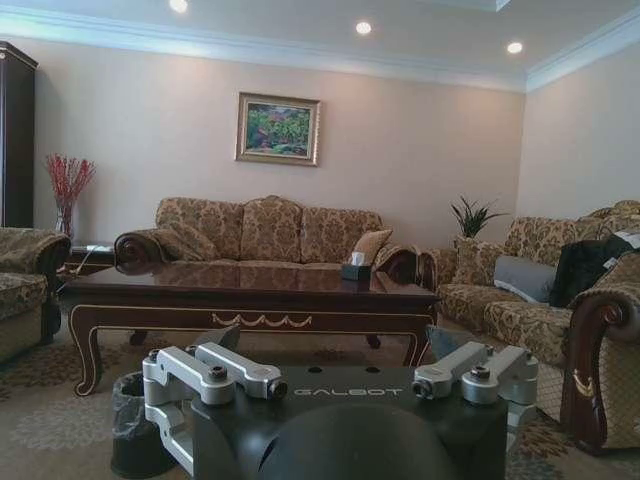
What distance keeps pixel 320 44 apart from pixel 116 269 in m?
2.87

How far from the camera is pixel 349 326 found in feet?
6.10

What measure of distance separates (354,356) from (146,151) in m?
2.68

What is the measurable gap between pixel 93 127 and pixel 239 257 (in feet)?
5.94

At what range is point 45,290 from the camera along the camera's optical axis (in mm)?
2105

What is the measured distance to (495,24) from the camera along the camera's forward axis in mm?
3244

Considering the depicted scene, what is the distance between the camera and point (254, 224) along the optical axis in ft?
11.56

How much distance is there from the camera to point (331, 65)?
382.4 centimetres

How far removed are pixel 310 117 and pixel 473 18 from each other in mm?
1609

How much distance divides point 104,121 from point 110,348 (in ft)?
7.44

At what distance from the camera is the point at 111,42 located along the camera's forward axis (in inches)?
139.21

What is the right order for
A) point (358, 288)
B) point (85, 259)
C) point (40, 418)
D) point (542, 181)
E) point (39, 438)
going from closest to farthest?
point (39, 438)
point (40, 418)
point (358, 288)
point (85, 259)
point (542, 181)

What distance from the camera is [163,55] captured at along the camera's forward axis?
3.61 metres

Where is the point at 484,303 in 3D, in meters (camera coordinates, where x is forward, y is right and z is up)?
(2.140, 0.928, -0.333)

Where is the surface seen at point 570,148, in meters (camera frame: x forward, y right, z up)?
(3.510, 2.308, 0.854)

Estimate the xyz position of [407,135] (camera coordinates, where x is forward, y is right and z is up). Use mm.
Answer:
(3958, 933, 1087)

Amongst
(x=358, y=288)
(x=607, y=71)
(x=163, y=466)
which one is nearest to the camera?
(x=163, y=466)

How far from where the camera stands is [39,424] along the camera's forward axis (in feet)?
4.84

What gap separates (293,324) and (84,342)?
3.017 ft

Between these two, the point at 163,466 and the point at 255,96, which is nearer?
the point at 163,466

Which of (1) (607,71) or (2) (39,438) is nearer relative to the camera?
(2) (39,438)

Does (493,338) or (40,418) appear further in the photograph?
(493,338)

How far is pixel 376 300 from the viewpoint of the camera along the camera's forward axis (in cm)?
185.0
